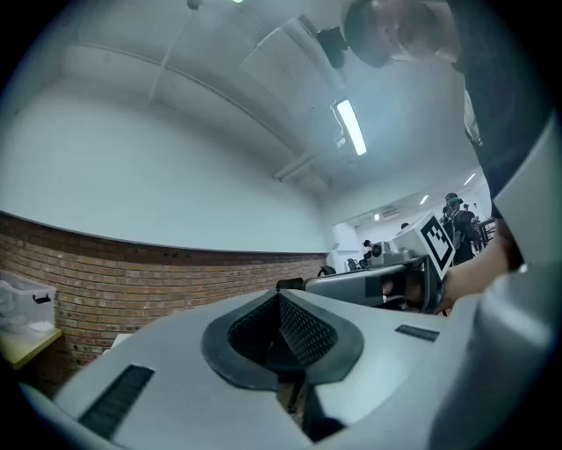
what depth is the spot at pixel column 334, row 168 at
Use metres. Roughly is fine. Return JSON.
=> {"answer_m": 3.0}
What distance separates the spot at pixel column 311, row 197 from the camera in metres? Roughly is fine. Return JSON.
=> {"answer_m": 3.5}
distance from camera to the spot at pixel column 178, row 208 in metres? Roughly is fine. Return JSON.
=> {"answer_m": 1.0}
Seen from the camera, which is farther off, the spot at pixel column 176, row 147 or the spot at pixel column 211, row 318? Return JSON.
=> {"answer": "spot at pixel column 176, row 147"}
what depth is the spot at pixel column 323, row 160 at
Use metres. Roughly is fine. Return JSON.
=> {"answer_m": 2.7}
